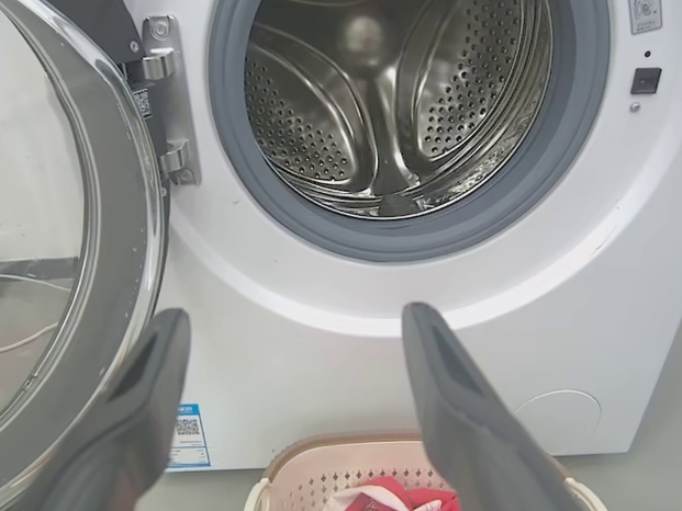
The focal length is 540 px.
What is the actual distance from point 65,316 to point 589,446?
62.4 centimetres

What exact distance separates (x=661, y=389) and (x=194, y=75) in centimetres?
79.0

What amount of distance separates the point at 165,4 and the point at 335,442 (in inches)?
17.16

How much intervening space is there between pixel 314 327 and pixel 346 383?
86 mm

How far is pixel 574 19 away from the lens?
0.453m

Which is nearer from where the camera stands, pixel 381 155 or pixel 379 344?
pixel 379 344

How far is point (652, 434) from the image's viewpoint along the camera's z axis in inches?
29.07

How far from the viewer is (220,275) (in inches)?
20.75

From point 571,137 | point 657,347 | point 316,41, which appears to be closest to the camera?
point 571,137

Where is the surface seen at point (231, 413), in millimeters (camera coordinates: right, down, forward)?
(-129, 185, 612)

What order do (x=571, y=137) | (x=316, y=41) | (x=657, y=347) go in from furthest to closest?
1. (x=316, y=41)
2. (x=657, y=347)
3. (x=571, y=137)

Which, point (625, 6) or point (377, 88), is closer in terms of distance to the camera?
point (625, 6)

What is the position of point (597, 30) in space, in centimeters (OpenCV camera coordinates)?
(21.2, -18.7, 45.7)

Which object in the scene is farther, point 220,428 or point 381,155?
point 381,155

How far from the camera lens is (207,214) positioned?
515 mm

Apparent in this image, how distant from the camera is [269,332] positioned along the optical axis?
0.560m

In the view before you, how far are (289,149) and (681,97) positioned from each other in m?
0.528

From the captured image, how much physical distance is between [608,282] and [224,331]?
15.61 inches

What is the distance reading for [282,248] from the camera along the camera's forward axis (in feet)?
1.760

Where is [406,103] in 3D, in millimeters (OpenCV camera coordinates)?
(101, -236, 853)

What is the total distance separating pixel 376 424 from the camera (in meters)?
0.628

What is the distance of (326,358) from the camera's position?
22.78 inches

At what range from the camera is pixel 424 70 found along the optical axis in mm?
834
